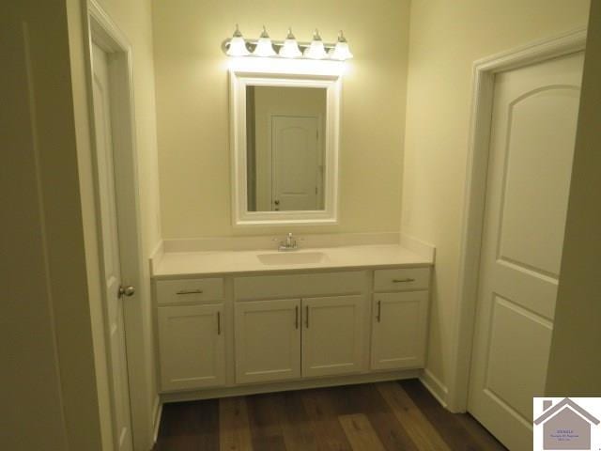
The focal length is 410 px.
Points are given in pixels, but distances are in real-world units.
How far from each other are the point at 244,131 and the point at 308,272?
3.38 feet

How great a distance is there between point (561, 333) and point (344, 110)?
7.12ft

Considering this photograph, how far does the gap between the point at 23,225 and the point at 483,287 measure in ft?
6.85

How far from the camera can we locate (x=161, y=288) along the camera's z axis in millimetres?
2252

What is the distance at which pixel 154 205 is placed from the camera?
2.40 meters

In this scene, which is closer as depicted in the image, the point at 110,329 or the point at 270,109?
the point at 110,329

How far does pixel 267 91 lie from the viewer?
2688 millimetres

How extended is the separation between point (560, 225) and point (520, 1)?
987 millimetres

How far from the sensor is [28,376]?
3.65 feet

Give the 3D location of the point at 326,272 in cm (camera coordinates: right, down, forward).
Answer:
(15, 28, 244)

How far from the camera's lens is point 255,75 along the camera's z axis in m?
2.63

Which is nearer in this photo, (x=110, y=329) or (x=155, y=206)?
(x=110, y=329)

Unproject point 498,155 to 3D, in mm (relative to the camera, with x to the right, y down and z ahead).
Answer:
(997, -353, 2055)

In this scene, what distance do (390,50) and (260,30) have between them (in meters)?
0.88

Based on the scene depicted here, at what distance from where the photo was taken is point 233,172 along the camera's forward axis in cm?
270

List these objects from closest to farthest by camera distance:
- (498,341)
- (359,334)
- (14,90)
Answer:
1. (14,90)
2. (498,341)
3. (359,334)

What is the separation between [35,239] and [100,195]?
23 cm

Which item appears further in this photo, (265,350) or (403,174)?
(403,174)

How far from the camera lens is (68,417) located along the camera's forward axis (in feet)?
3.79

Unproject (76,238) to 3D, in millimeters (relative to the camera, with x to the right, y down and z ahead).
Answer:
(-599, 34, 1089)

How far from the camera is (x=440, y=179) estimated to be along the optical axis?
2434 millimetres

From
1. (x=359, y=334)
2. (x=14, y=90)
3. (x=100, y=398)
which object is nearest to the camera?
(x=14, y=90)

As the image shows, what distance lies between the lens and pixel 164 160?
260 centimetres
